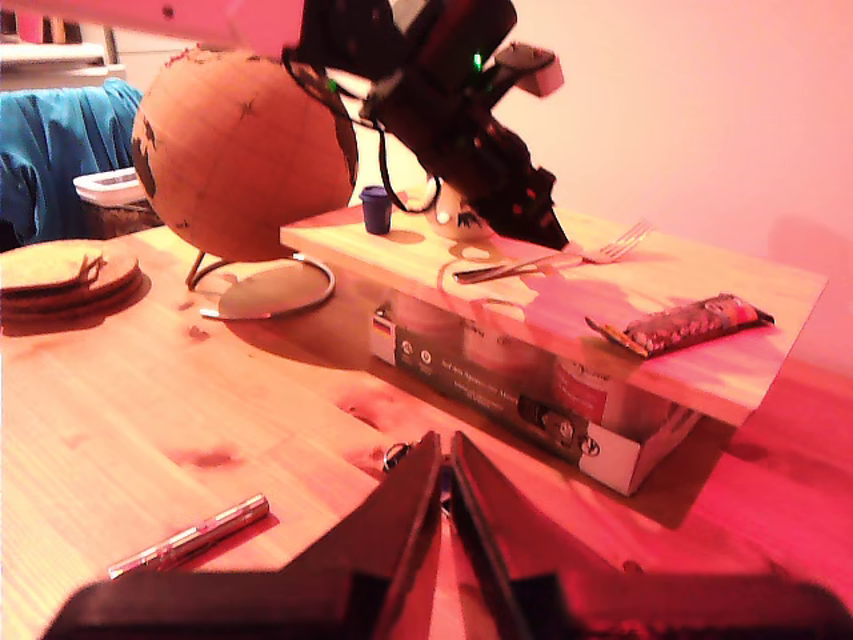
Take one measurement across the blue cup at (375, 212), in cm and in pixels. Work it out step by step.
Real size ≈ 4.8 cm
Edges: (375, 186), (375, 234)
Apparent size = 234 − 186 = 48 px
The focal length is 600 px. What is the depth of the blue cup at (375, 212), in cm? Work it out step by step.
Depth = focal length × real size ÷ apparent size = 600 × 4.8 ÷ 48 = 60.0 cm
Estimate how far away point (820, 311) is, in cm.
69.4
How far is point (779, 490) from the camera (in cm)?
52.4
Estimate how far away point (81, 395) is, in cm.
58.8
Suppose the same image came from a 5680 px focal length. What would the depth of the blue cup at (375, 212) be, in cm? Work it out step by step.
Depth = focal length × real size ÷ apparent size = 5680 × 4.8 ÷ 48 = 568.0 cm
